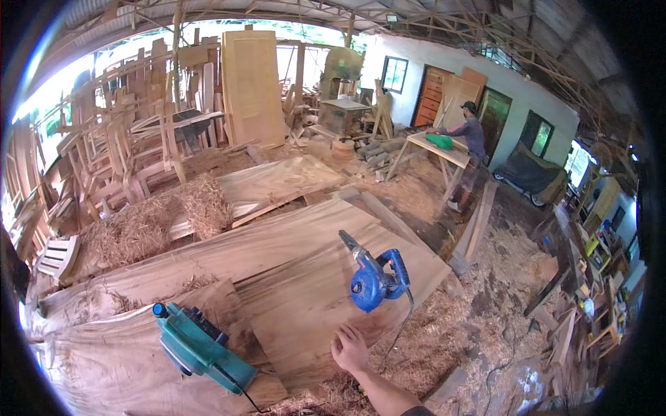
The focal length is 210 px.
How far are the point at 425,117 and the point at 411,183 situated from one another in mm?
3911

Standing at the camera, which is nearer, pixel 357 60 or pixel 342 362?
pixel 342 362

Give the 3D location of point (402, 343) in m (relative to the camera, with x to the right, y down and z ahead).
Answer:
(0.570, 1.021, 1.347)

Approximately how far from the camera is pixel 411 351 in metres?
1.288

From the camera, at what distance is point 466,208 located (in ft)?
9.594

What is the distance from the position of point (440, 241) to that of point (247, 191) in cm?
235.3

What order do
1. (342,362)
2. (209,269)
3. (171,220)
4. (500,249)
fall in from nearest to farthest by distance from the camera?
1. (342,362)
2. (209,269)
3. (171,220)
4. (500,249)

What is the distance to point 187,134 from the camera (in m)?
2.704

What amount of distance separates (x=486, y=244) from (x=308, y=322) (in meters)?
2.827

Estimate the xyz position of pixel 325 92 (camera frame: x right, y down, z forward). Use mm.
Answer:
(-53, -2046, 3259)

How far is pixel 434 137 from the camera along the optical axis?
2471mm

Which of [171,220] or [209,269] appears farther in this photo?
[171,220]

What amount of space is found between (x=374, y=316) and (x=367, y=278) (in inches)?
6.60

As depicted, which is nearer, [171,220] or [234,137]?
[171,220]

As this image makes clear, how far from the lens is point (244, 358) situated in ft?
1.402

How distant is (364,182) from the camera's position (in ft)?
10.081

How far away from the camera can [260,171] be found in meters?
1.273

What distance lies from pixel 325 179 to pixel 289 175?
0.737ft

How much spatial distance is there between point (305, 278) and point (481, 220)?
109.32 inches

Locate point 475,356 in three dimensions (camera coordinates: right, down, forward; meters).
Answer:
(1.300, 1.291, 1.211)

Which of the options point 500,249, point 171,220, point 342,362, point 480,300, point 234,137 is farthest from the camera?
point 234,137

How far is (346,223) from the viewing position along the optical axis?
99.2cm

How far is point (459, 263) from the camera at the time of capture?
1.895 m
